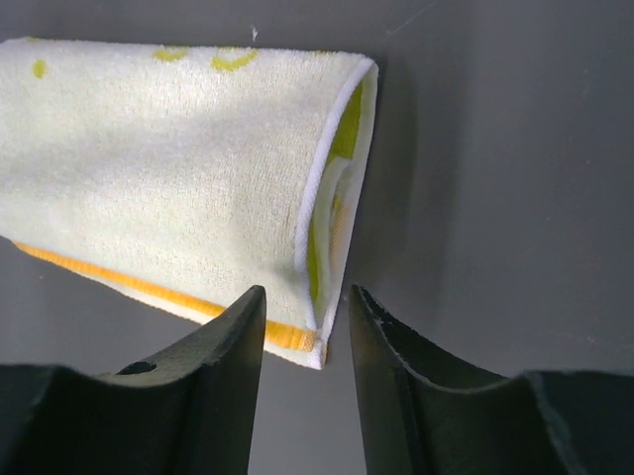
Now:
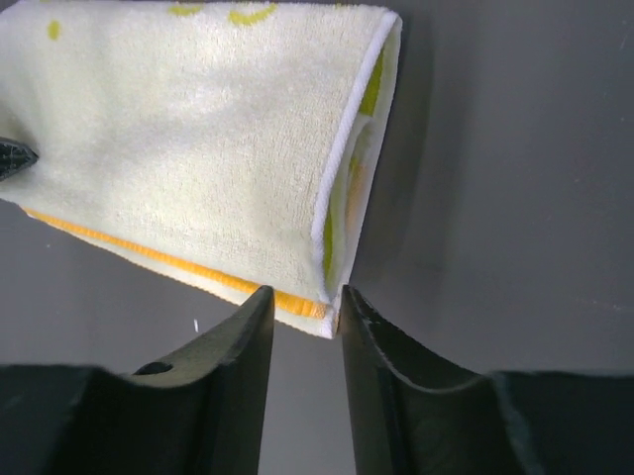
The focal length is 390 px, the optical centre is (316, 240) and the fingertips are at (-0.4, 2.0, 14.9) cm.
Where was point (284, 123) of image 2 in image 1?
[260, 157]
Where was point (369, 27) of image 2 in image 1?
[346, 69]
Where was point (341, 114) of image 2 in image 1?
[315, 146]
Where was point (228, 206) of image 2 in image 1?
[206, 239]
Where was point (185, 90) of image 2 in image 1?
[168, 130]
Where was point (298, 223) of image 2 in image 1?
[280, 256]
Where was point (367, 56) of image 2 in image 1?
[341, 93]
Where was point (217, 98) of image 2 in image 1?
[197, 135]
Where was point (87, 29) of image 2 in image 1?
[73, 69]
